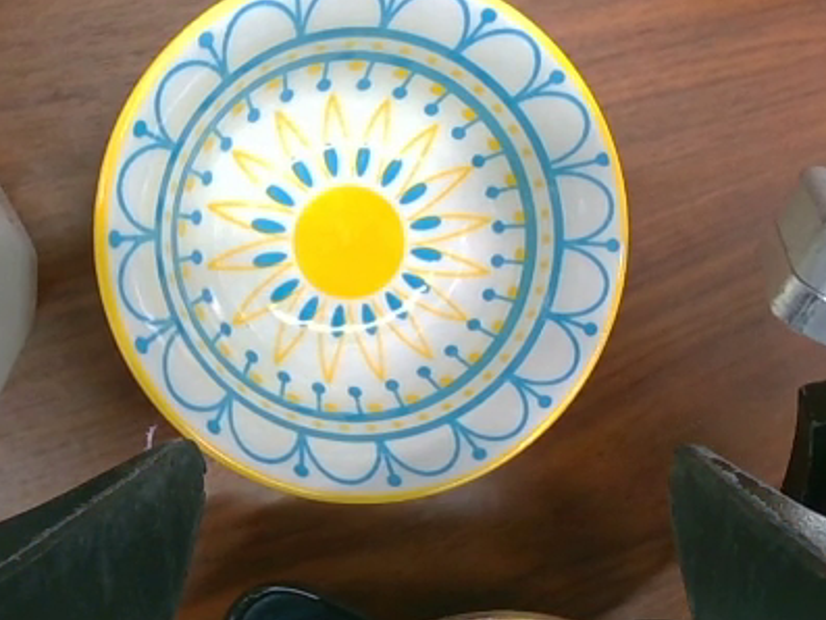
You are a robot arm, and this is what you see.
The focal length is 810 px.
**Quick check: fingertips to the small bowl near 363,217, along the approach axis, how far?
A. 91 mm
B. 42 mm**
A.

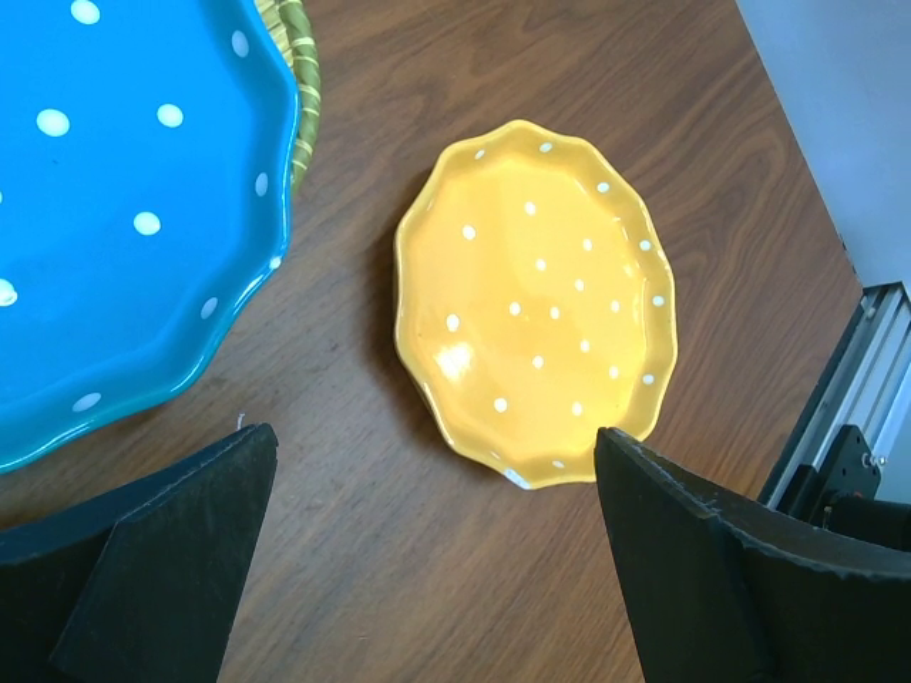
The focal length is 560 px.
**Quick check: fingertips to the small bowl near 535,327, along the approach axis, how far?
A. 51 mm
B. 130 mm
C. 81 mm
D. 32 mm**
B.

